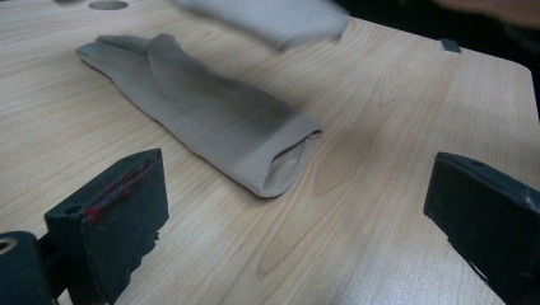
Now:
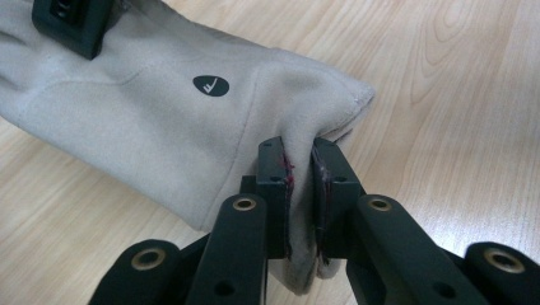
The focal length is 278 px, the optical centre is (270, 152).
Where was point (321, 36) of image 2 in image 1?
[309, 56]
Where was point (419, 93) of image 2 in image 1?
[385, 100]
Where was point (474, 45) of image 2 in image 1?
[426, 83]
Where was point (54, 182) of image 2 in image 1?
[19, 98]
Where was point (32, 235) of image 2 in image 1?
out of view
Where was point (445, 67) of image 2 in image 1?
[405, 90]
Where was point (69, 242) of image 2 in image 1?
[17, 143]
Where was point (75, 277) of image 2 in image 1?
[12, 172]
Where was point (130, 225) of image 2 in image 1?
[96, 140]
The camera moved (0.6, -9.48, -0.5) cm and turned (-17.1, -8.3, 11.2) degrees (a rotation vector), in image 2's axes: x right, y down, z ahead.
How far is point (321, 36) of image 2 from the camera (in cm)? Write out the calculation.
Match in image 1: (309, 56)
Lens distortion: small
Without the rotation = (309, 56) rotated by (17.1, 8.3, -11.2) degrees = (329, -68)
Shift in y = -68 - 36 = -104 px
Pixels from centre = -68 - 152 = -220 px
Depth = (focal length × move down - pixels from centre × move ahead) / shift = (278 × (-9.48) - (-220) × (-0.5)) / (-104) = (-2635.44 - 110) / (-104) = -2745.44 / (-104) = 26.4 cm
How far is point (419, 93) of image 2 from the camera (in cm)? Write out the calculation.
Match in image 1: (385, 100)
Lens distortion: small
Without the rotation = (385, 100) rotated by (17.1, 8.3, -11.2) degrees = (430, -34)
Shift in y = -34 - 93 = -127 px
Pixels from centre = -34 - 152 = -186 px
Depth = (focal length × move down - pixels from centre × move ahead) / shift = (278 × (-9.48) - (-186) × (-0.5)) / (-127) = (-2635.44 - 93) / (-127) = -2728.44 / (-127) = 21.5 cm
